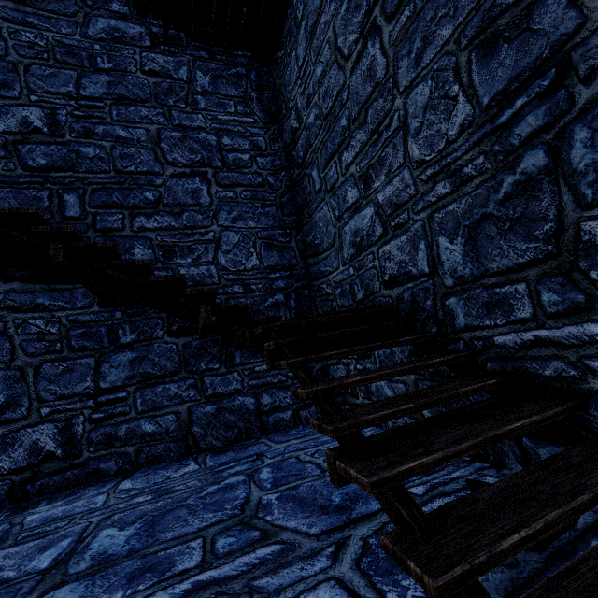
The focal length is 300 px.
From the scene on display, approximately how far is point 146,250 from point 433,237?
447 cm

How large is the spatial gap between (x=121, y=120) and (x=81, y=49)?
1.50 m

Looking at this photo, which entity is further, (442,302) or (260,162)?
(260,162)

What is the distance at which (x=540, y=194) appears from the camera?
212cm

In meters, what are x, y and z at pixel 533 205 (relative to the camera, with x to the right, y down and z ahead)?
(1.70, -0.68, 2.17)

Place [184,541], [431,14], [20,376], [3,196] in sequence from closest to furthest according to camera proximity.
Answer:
[184,541], [431,14], [20,376], [3,196]

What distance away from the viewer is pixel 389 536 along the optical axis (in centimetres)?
133

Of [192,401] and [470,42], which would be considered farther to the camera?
[192,401]

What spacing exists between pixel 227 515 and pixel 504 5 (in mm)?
4655

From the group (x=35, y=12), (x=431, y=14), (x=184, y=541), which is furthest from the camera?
(x=35, y=12)

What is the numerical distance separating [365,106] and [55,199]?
494 cm

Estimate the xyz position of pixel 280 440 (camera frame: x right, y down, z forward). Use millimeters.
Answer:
(-282, 2191, 4629)

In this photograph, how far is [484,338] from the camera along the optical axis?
264 cm

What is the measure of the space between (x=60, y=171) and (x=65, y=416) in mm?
3871

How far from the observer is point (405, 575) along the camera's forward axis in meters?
1.67

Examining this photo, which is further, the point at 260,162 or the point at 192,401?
the point at 260,162

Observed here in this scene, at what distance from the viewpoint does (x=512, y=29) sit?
7.13 ft

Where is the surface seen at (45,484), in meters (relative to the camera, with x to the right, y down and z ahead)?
(-3.43, 2.51, 4.04)

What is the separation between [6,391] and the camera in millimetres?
4109

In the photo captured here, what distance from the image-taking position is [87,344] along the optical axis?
14.9ft

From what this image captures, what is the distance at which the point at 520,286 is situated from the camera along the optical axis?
2.31 m

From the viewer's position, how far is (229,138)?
6066mm

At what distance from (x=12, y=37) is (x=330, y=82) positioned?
218 inches
